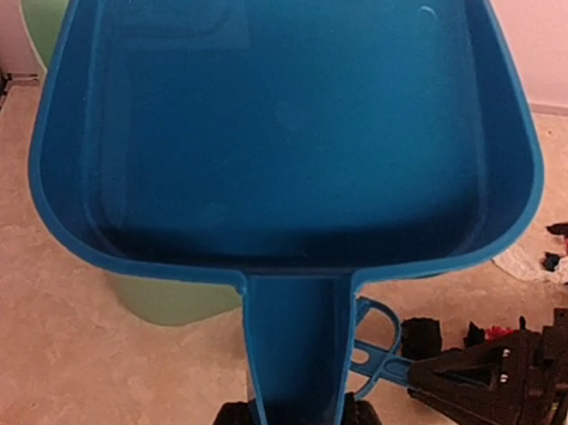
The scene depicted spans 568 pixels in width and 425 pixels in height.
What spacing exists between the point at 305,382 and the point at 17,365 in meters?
0.37

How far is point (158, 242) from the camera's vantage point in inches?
4.23

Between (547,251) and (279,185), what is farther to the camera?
(547,251)

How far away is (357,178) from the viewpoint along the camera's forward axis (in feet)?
0.37

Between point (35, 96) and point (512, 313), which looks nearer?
point (512, 313)

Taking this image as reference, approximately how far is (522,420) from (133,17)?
273 mm

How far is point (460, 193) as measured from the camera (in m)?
0.12

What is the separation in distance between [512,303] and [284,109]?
1.424 feet

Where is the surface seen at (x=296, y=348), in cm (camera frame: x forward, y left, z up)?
(8.3, -0.2, -2.3)

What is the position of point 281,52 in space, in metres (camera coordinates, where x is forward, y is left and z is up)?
(0.117, 0.001, 0.039)

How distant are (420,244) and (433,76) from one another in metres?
0.04

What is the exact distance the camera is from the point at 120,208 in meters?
0.11

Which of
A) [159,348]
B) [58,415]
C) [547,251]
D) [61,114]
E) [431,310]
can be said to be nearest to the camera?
[61,114]

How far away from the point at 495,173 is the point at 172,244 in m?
0.08

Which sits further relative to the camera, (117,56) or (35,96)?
(35,96)

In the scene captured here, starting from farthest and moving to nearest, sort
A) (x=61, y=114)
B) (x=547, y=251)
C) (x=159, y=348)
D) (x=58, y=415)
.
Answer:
1. (x=547, y=251)
2. (x=159, y=348)
3. (x=58, y=415)
4. (x=61, y=114)

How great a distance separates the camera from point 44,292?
402 millimetres

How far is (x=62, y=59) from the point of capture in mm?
101

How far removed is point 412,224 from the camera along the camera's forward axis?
0.372 feet

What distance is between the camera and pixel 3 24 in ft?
1.63

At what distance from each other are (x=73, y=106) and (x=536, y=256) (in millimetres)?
521

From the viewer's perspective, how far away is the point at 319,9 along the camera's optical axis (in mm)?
121

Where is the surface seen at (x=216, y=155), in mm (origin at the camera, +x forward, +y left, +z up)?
(111, 15, 13)
